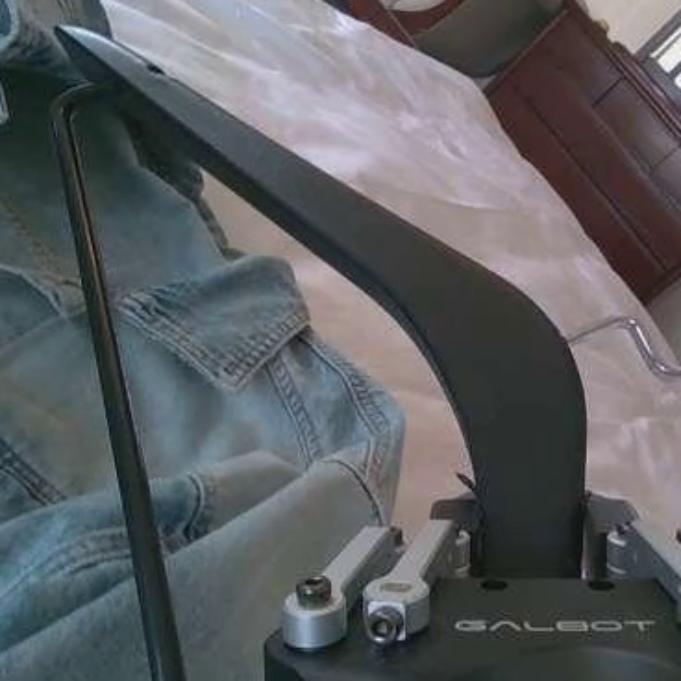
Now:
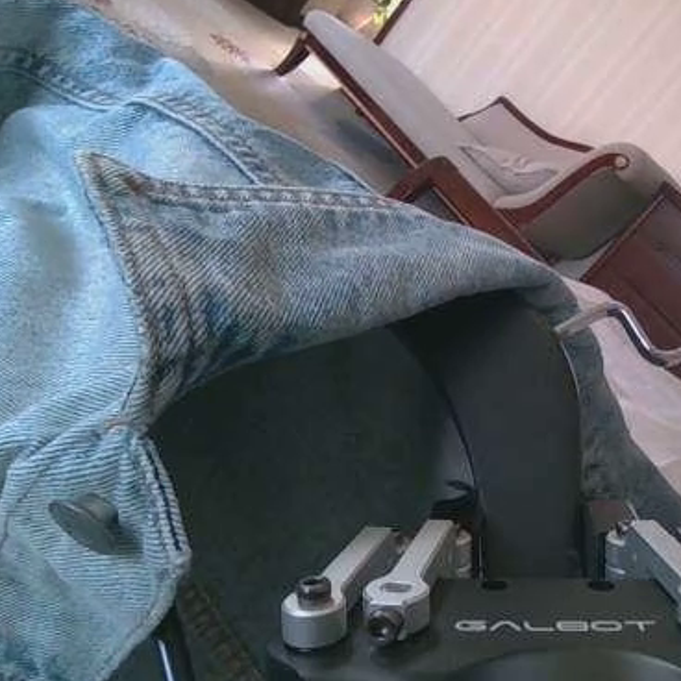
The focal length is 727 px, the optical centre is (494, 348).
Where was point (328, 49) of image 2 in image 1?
out of view
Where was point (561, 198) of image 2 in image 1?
[462, 4]
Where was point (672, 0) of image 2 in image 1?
out of view
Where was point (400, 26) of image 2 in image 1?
out of view
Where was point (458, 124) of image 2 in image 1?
out of view
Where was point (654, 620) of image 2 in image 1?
on the gripper
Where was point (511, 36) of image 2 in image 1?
out of view
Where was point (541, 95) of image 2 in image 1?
out of view
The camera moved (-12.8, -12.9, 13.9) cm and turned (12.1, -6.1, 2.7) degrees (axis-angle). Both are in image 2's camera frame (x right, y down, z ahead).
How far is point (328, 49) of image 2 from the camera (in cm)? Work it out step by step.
In image 1: out of view, so can't triangulate
Depth ≈ 347.0 cm
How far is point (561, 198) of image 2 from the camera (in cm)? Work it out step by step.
In image 1: (462, 4)
Lens distortion: small
Corrected for the turn = (462, 4) rotated by (-12.1, 6.1, -2.7) degrees = (528, 177)
Shift in x = 528 − 561 = -33 px
Pixels from centre = 528 − 494 = 34 px
Depth = (focal length × move right − pixels from centre × move ahead) / shift = (727 × (-12.8) − 34 × 13.9) / (-33) = (-9305.6 − 472.6) / (-33) = -9778.2 / (-33) = 296.3 cm
